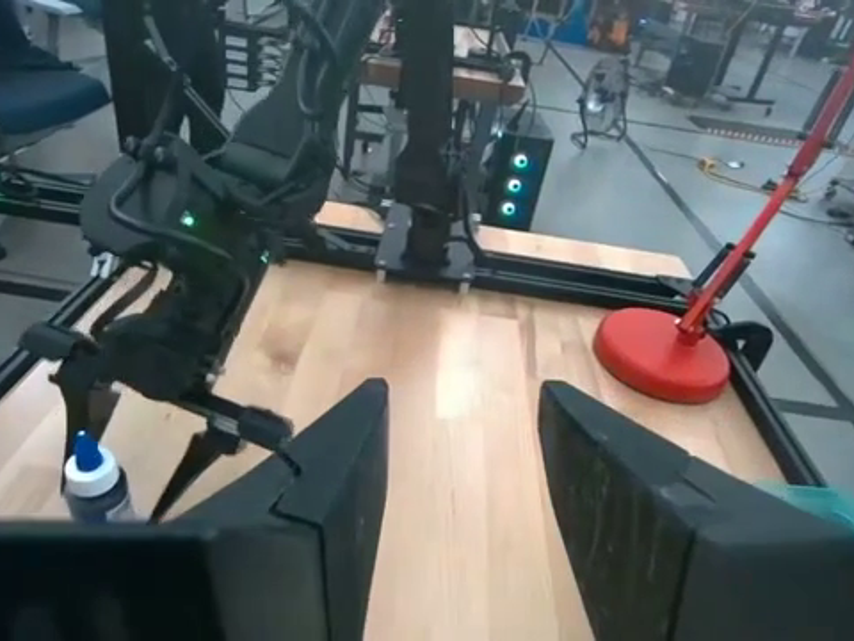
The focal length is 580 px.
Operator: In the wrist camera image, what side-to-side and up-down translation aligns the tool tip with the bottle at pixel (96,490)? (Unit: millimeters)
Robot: left 197 / down 160
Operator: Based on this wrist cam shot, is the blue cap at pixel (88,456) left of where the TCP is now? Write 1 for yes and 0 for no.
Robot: 1
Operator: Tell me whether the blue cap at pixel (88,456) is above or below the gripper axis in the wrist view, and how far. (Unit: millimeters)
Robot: down 146
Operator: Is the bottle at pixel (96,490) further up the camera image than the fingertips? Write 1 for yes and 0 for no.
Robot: 0
